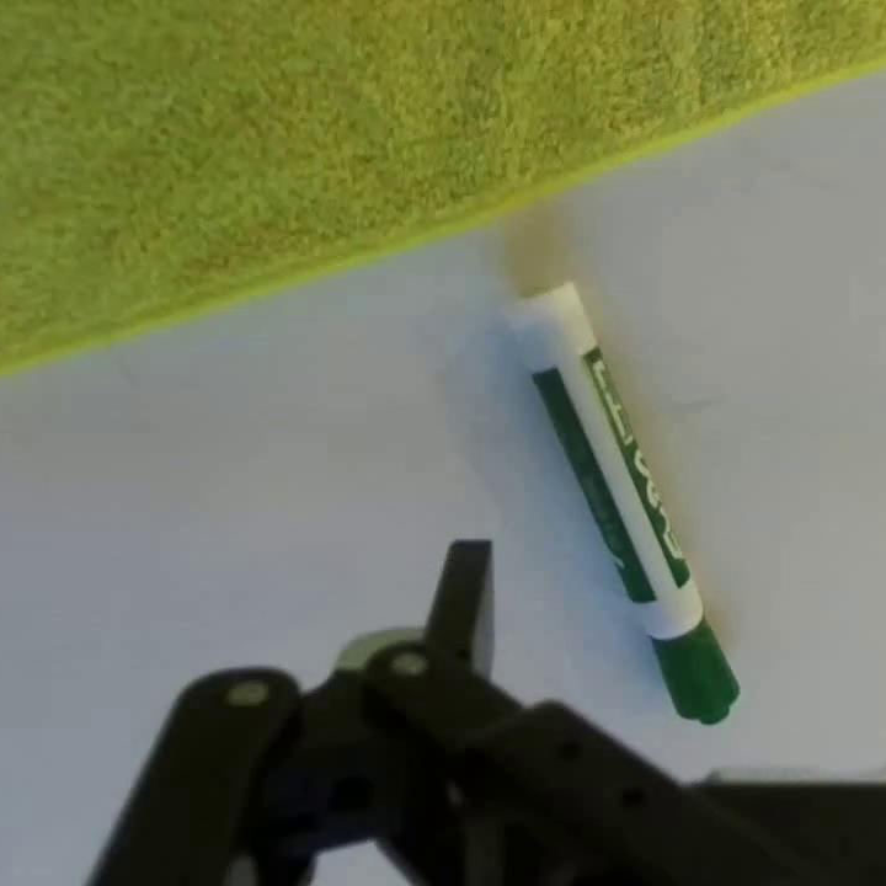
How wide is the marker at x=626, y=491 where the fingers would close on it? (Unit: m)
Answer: 0.017 meters
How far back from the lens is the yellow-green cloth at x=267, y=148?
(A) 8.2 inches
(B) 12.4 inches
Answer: (A)
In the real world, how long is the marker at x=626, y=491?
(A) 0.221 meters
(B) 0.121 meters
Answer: (B)
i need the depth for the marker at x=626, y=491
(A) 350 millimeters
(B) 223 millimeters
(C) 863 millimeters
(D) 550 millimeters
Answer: (B)
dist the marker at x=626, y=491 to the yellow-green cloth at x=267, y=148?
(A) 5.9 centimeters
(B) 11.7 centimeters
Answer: (B)
